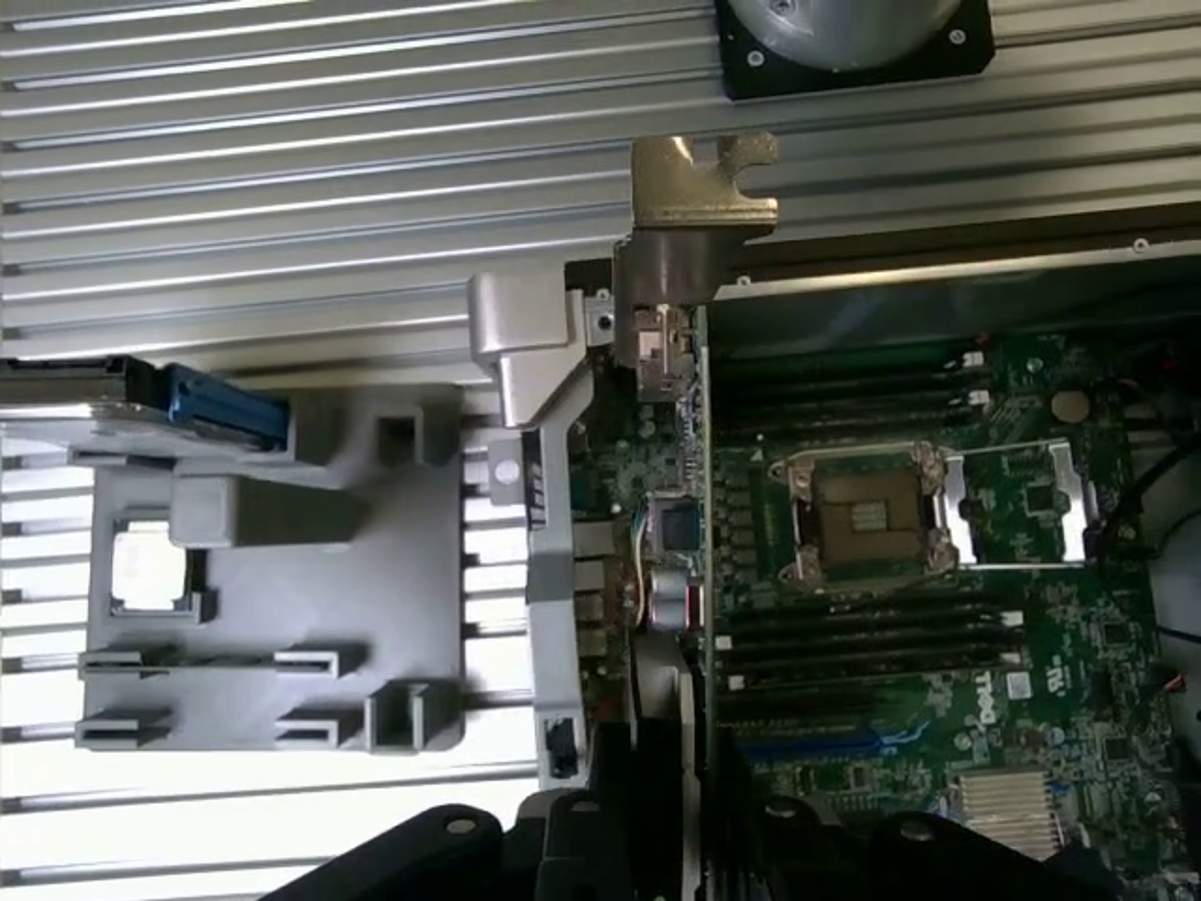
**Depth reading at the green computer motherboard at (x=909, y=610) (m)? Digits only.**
0.388

